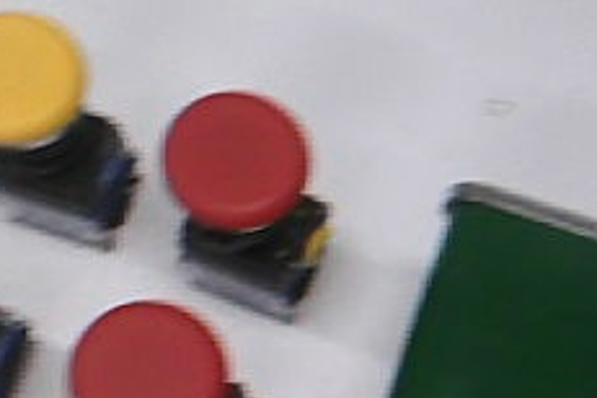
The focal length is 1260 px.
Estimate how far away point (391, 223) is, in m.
0.39
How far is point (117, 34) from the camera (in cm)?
41.2
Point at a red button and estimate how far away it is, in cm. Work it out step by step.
Location: (233, 151)
Edges: (164, 161), (308, 161)
Size in the image = 308 - 164 = 144 px
True size ≈ 3.6 cm
Distance from the camera = focal length * true size / size in the image = 1260 * 3.6 / 144 = 31.5 cm
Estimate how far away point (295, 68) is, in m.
0.41
